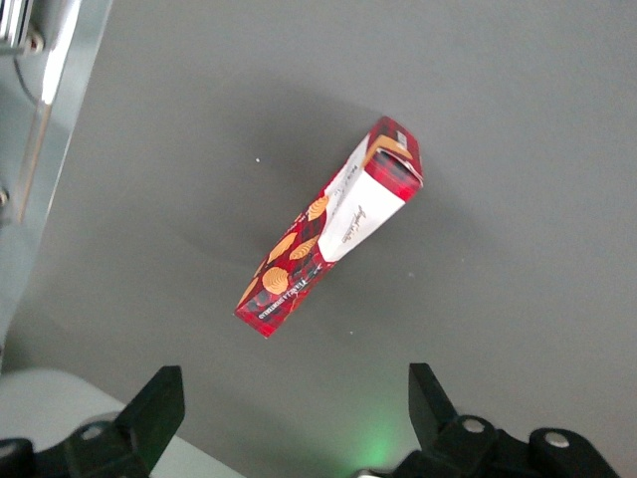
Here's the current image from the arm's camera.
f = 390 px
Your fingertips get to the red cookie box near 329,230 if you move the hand 0.020 m right, 0.040 m up and 0.143 m forward.
